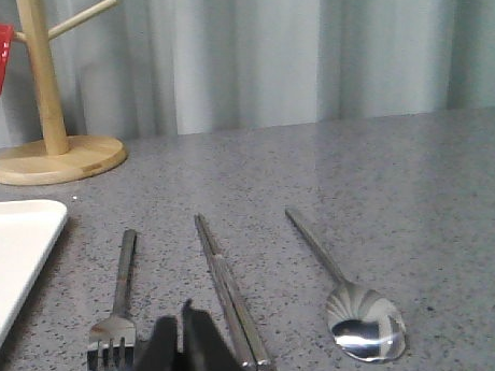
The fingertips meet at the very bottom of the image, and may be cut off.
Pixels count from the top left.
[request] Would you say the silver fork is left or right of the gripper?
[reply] Left
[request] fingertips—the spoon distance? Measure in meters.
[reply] 0.177 meters
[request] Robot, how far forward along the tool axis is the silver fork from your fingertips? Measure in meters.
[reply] 0.126 meters
